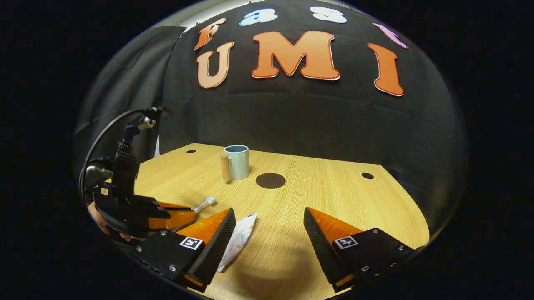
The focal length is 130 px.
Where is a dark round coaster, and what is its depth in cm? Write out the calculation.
Pixel: (269, 180)
Opposite edges: (255, 180), (285, 180)
Size in the image = 285 - 255 = 30 px
Physical size: about 9.2 cm
Depth = focal length * physical size / size in the image = 130 * 9.2 / 30 = 39.9 cm
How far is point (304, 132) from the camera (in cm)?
53.2
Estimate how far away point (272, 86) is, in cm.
47.7
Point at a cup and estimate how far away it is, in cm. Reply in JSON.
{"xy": [234, 158], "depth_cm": 37.7}
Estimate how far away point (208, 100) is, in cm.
62.2
